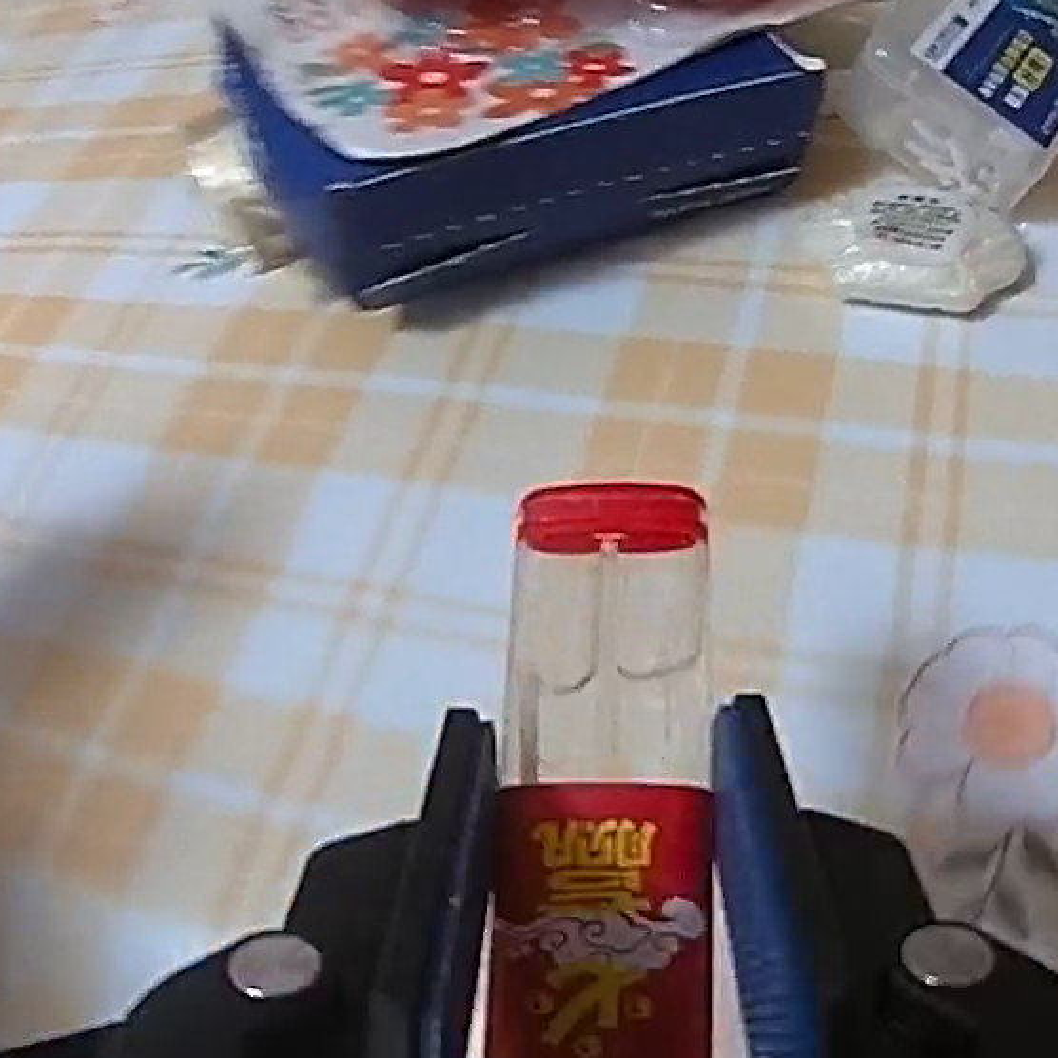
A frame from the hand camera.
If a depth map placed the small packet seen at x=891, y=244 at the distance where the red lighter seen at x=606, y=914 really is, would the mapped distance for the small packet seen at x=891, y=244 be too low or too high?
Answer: Too low.
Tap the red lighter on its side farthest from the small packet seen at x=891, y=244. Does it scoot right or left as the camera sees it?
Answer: Right.
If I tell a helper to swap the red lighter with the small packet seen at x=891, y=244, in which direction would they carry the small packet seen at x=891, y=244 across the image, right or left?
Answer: Left.
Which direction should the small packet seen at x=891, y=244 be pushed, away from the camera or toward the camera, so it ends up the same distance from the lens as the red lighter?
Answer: Toward the camera.
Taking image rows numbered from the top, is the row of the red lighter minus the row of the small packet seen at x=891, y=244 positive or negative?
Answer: Positive.
